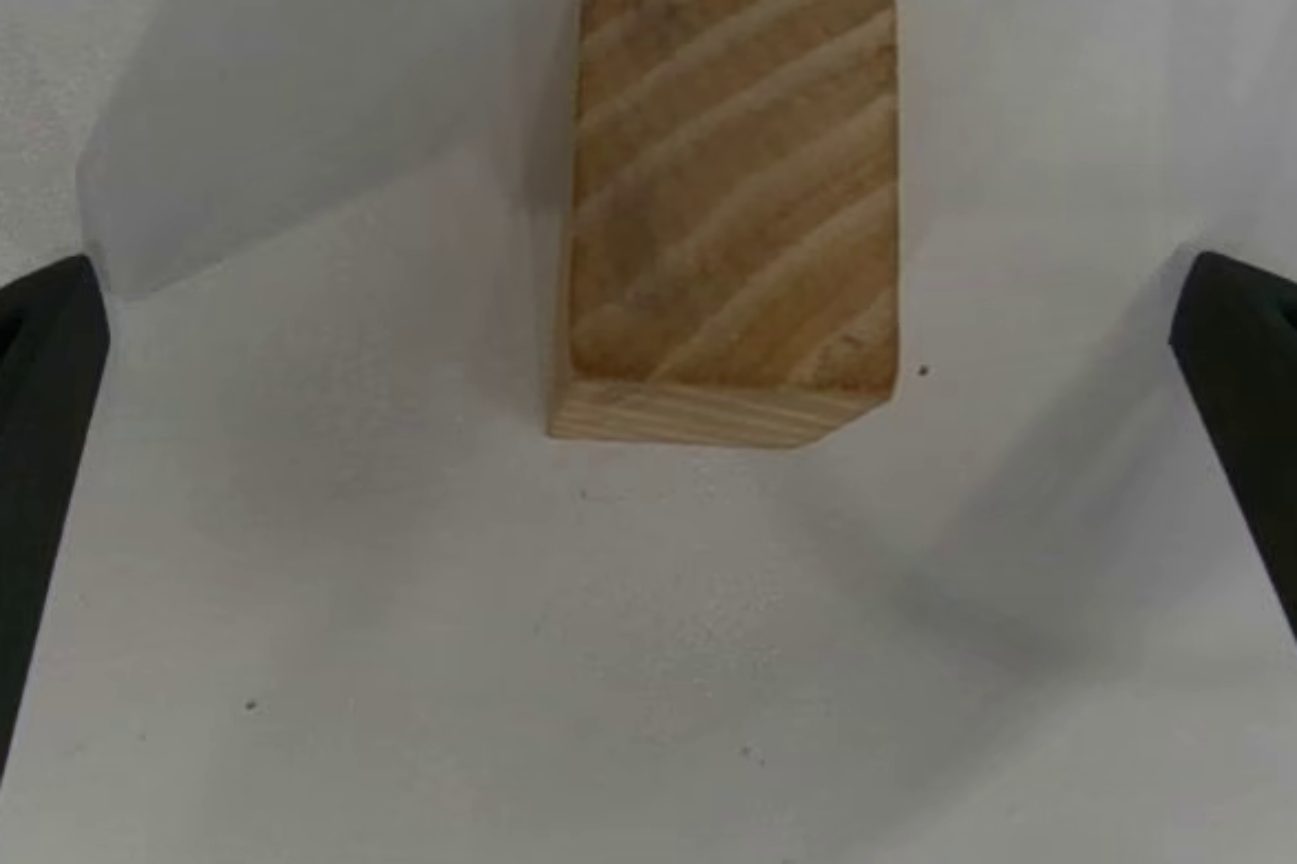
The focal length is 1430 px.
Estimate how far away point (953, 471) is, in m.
0.143
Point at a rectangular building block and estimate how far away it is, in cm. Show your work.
Pixel: (732, 177)
Opposite edges: (568, 188), (901, 212)
Size in pixels = sqrt((901 - 568)^2 + (212 - 188)^2) = 334 px
Physical size ≈ 2.5 cm
Distance = focal length * physical size / size in pixels = 1430 * 2.5 / 334 = 10.7 cm
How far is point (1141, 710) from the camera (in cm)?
16.2
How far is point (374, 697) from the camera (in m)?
0.161
